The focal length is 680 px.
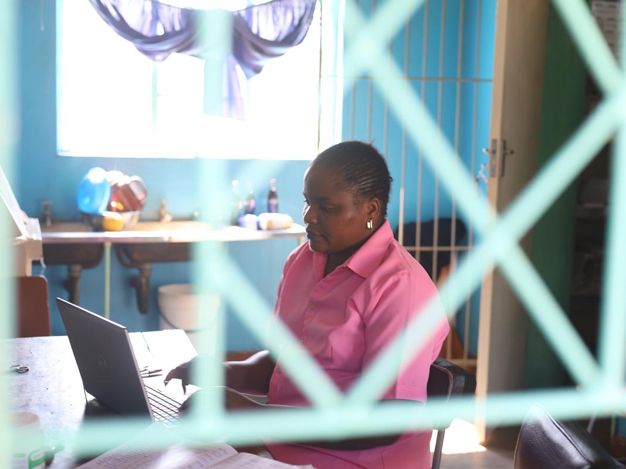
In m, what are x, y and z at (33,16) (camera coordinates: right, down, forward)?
(-1.58, -1.23, 3.87)

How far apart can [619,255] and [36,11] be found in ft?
10.9

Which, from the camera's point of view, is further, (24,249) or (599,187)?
(599,187)

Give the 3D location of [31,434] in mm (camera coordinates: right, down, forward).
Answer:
(-432, 308, 1053)

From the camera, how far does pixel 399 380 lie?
134 cm

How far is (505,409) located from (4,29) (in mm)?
3110

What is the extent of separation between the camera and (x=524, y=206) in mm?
3123

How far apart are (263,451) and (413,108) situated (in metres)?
3.43

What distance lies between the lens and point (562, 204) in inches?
132

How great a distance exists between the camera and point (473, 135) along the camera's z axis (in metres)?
4.33

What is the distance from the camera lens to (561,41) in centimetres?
320

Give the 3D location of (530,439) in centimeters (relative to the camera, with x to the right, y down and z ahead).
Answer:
(36, 34, 113)

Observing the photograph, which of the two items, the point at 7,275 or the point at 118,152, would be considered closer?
the point at 7,275

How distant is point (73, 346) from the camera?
1.43 metres

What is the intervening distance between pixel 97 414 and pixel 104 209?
2569 millimetres

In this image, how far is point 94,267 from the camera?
3.95 meters

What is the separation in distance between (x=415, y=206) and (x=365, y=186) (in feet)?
9.94

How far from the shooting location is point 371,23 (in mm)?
4218

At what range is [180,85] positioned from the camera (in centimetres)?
423

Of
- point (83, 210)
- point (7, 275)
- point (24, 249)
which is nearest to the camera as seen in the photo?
point (7, 275)

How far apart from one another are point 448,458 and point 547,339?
3.02 ft

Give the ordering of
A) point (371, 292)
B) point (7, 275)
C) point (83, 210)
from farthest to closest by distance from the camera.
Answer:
point (83, 210), point (371, 292), point (7, 275)

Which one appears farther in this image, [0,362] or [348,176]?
[348,176]
